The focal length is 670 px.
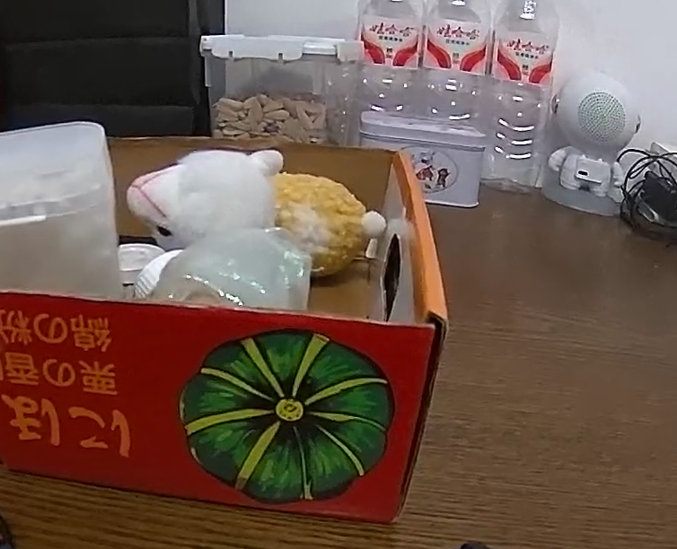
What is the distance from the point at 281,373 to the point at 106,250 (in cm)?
7.3

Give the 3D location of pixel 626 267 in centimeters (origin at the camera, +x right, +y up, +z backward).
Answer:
(21.5, 1.2, -46.7)

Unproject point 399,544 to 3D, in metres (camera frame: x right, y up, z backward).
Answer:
(0.020, -0.081, -0.190)

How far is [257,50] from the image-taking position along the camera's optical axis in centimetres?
51.2

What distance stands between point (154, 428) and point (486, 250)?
32.1cm

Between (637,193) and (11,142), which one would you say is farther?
(637,193)

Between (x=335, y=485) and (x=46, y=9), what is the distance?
0.54 m

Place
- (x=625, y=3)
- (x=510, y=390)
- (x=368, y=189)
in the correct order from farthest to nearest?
(x=625, y=3) > (x=368, y=189) > (x=510, y=390)

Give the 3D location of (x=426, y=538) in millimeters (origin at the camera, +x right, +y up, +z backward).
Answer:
(29, -80, -193)

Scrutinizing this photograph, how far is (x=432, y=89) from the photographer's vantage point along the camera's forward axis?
1.961 feet

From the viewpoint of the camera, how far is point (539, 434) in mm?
252

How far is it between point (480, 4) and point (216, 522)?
0.56 meters

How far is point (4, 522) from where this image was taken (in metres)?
0.17

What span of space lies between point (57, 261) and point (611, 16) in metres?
0.61

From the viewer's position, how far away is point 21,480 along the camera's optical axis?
19.4 cm

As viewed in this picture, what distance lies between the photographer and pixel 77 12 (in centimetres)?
53.9

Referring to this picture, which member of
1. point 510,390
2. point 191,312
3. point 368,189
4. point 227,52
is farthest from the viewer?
point 227,52

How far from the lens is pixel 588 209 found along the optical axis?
607mm

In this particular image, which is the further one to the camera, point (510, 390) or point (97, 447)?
point (510, 390)

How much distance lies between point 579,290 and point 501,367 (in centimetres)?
13.5

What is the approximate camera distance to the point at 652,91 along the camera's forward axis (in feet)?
2.05

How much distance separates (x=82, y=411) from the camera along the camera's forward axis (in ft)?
0.60
